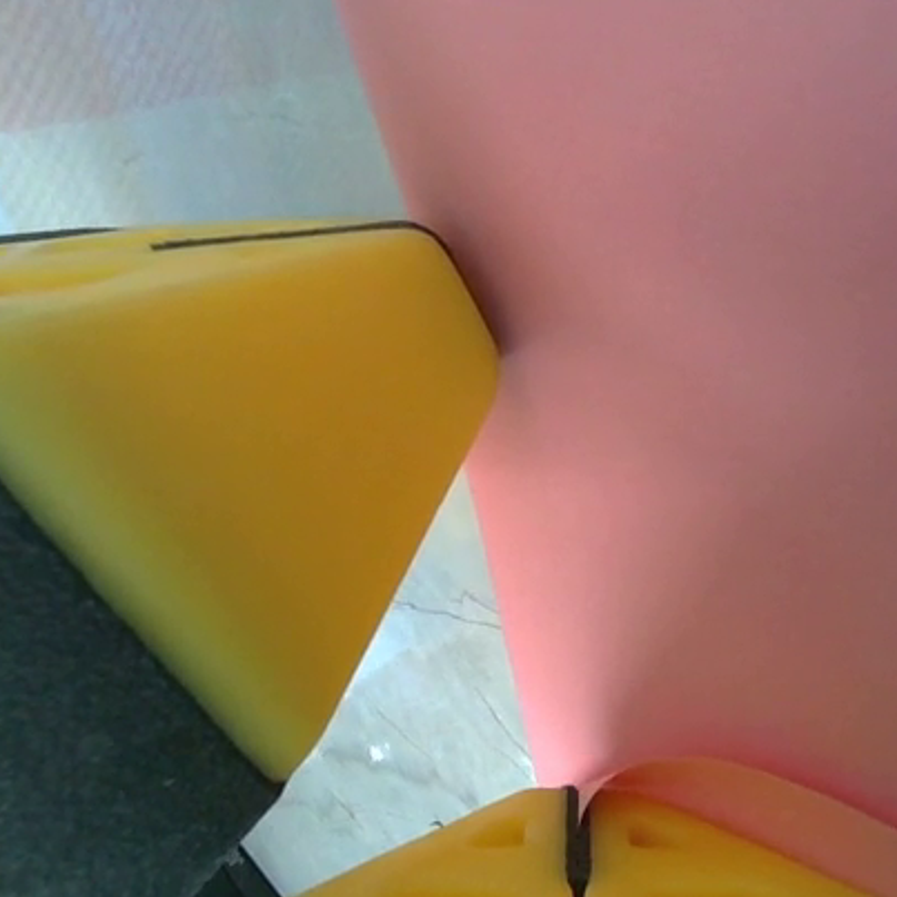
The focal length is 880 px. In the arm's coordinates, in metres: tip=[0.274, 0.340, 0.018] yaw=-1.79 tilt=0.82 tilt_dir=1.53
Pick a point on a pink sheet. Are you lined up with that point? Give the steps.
Pink sheet: at (880, 470)
Where the gripper would land if lowered straight down: (623, 801)
Offset right in the picture ≈ 0.021 m
Offset up in the picture ≈ 0.052 m
Picture right, in the arm's axes = (cos(yaw), sin(yaw)) = (cos(-1.79), sin(-1.79)) = (-0.217, -0.976)
Picture up, in the arm's axes = (-sin(yaw), cos(yaw)) = (0.976, -0.217)
Move = offset right × picture right + offset up × picture up = 0.021 × (-0.217, -0.976) + 0.052 × (0.976, -0.217) = (0.046, -0.032) m
Goal = tip + move = (0.274, 0.340) + (0.046, -0.032) = (0.320, 0.308) m
Length of the move = √(0.046² + (-0.032)²) = 0.056 m
Lined up (within 0.02 m)? 0.056 ≥ 0.02, so no
